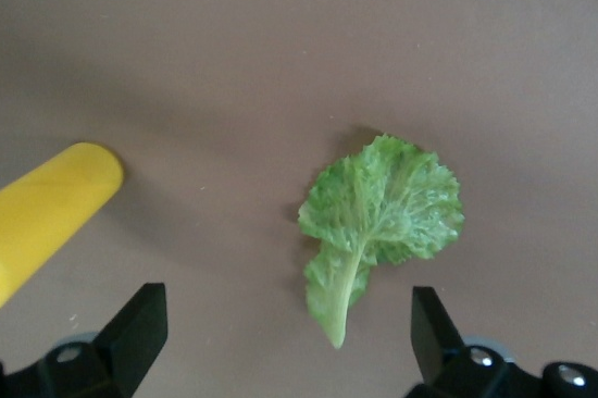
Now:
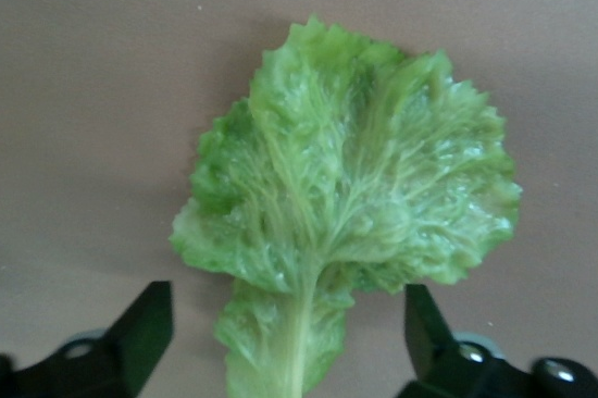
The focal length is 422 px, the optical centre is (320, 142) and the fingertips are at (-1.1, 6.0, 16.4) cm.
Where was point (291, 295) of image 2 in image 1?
[351, 253]
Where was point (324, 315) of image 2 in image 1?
[360, 269]
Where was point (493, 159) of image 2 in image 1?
[452, 201]
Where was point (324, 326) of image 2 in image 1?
[359, 275]
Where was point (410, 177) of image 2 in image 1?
[413, 205]
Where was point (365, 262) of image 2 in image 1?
[387, 242]
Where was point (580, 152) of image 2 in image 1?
[494, 203]
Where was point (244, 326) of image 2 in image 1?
[321, 268]
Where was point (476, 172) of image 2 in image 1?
[444, 206]
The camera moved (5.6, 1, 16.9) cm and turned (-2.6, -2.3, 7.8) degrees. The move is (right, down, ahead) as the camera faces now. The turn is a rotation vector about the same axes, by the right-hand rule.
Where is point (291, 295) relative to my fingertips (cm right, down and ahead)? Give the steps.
Same point in image 1: (351, 253)
Lens distortion: small
Corrected for the turn = (351, 253) rotated by (2.6, 2.3, -7.8) degrees = (381, 227)
Parallax in x = 381 − 291 = 90 px
Pixels from centre = 381 − 320 = 61 px
Depth = (focal length × move right − pixels from centre × move ahead) ÷ parallax = (422 × 5.6 − 61 × 16.9) ÷ 90 = (2363.2 − 1030.9) ÷ 90 = 1332.3 ÷ 90 = 14.8 cm
Right of the camera = (x − centre x) × depth ÷ focal length = (291 − 320) × 14.8 ÷ 422 = -1.0 cm
Down from the camera = (y − centre y) × depth ÷ focal length = (295 − 142) × 14.8 ÷ 422 = 5.4 cm
Offset = (right, down, depth) − fingertips = (-1.0, 5.4, 14.8) − (-1.1, 6.0, 16.4) = (0.1, -0.6, -1.6) cm
Between the fingers? yes
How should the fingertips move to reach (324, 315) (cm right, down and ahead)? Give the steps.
Same point in image 1: (360, 269)
Lens distortion: small
Corrected for the turn = (360, 269) rotated by (2.6, 2.3, -7.8) degrees = (392, 241)
Parallax in y = 241 − 315 = -74 px
Pixels from centre = 241 − 142 = 99 px
Depth = (focal length × move down − pixels from centre × move ahead) ÷ parallax = (422 × 1 − 99 × 16.9) ÷ (-74) = (422 − 1673.1) ÷ (-74) = -1251.1 ÷ (-74) = 16.9 cm
Right of the camera = (x − centre x) × depth ÷ focal length = (324 − 320) × 16.9 ÷ 422 = 0.2 cm
Down from the camera = (y − centre y) × depth ÷ focal length = (315 − 142) × 16.9 ÷ 422 = 6.9 cm
Offset = (right, down, depth) − fingertips = (0.2, 6.9, 16.9) − (-1.1, 6.0, 16.4) = (1.3, 0.9, 0.5) cm
Between the fingers? maybe
